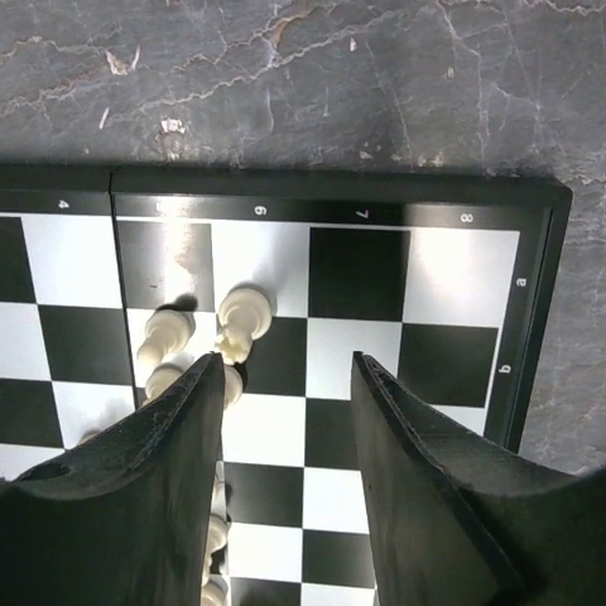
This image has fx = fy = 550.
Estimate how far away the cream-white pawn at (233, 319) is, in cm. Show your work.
Real span ≈ 1.6 cm
Endpoints: (219, 309), (258, 337)
Span in pixels = √((258 − 219)² + (337 − 309)²) = 48 px
Distance from the camera = focal length × real span ÷ span in pixels = 550 × 1.6 ÷ 48 = 18.3 cm
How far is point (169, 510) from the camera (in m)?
0.08
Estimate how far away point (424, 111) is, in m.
0.17
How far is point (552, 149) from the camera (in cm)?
17.0
